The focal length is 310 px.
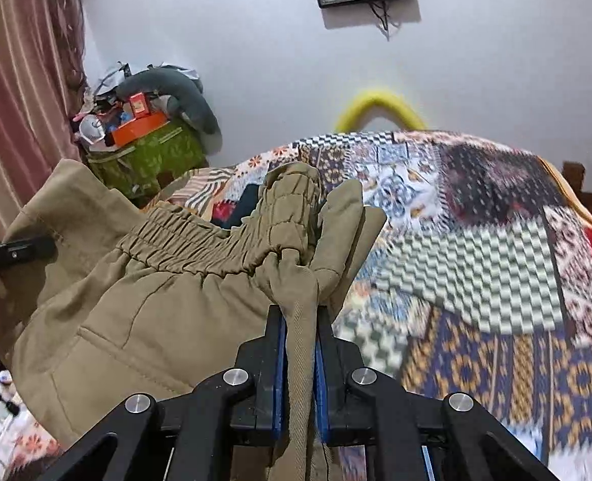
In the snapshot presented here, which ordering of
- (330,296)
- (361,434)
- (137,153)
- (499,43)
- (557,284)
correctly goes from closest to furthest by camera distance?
(361,434), (330,296), (557,284), (499,43), (137,153)

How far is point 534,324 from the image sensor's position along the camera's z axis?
0.970 ft

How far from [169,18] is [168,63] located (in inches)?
10.93

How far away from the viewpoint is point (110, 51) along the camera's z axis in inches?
59.34

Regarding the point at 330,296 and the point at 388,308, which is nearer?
the point at 330,296

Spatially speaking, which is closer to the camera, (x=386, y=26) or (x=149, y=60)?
(x=386, y=26)

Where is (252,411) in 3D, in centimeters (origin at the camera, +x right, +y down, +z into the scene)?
(-1.0, 4.1, 6.8)

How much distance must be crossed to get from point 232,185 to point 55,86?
1601 mm

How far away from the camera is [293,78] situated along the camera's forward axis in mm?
1355

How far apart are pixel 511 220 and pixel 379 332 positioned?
1.044 feet

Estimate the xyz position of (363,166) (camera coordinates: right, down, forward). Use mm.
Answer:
(145, -157, 649)

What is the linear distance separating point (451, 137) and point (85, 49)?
220.4 cm

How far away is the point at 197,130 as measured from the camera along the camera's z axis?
1.684 metres

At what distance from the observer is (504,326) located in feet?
1.050

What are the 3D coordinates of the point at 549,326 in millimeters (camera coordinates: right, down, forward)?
(309, 105, 280)

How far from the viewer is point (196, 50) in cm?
138.8

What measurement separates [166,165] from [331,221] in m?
1.532

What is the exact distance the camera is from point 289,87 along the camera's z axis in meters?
1.388

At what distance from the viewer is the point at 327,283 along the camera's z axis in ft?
0.411

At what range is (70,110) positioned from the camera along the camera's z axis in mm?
1420

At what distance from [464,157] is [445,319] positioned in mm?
387

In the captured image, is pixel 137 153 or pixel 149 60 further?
pixel 149 60

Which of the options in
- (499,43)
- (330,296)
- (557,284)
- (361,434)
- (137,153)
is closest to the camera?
(361,434)
